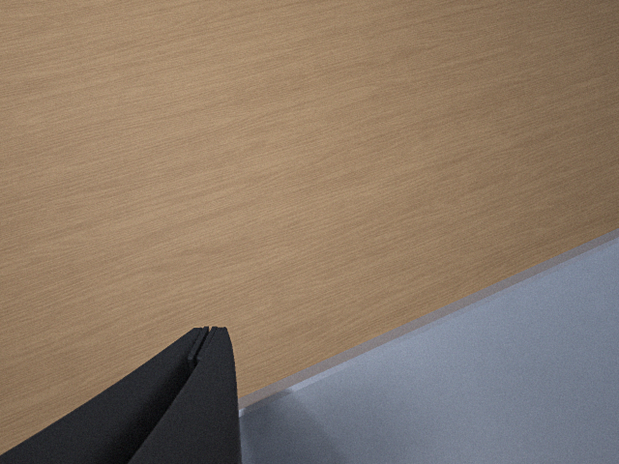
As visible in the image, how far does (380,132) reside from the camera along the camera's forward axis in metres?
0.882

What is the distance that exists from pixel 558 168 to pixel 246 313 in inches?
36.23

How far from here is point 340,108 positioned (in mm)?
890

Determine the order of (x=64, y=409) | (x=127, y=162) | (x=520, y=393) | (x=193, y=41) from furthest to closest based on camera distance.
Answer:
(x=193, y=41)
(x=127, y=162)
(x=64, y=409)
(x=520, y=393)

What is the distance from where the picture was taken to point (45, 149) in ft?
2.547

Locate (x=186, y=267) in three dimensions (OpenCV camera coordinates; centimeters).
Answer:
(-27.6, 7.9, 73.8)

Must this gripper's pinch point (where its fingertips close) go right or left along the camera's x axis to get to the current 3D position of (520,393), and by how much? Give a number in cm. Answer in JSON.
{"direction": "right", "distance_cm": 12.4}

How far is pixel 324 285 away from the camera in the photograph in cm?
75.8

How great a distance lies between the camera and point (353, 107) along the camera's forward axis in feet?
2.935

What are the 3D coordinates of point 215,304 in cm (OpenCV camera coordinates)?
(-20.7, 16.0, 72.3)

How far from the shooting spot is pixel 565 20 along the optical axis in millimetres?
1066

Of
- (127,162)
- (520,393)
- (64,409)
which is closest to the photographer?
(520,393)

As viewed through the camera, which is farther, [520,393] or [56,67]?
[56,67]

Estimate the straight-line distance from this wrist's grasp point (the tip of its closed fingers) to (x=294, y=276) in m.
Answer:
0.643

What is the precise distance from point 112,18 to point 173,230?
62.9 cm

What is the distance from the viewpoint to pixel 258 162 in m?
0.823

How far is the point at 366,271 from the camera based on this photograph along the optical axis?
2.551ft

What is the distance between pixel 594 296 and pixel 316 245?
639 millimetres

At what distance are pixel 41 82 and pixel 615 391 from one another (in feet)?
3.735

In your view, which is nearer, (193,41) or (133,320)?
(133,320)

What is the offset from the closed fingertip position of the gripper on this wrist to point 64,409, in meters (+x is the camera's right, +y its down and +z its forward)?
(-0.444, 0.306, 0.525)

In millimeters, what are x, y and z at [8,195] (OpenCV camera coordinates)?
(-676, -81, 739)

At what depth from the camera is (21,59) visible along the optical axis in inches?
32.73

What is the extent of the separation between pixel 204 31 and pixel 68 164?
0.503 meters

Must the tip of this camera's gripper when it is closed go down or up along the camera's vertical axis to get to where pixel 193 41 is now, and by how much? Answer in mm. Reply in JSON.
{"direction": "up", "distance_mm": 562}

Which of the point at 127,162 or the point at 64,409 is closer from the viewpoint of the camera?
the point at 64,409

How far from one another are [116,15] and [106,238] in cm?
62.6
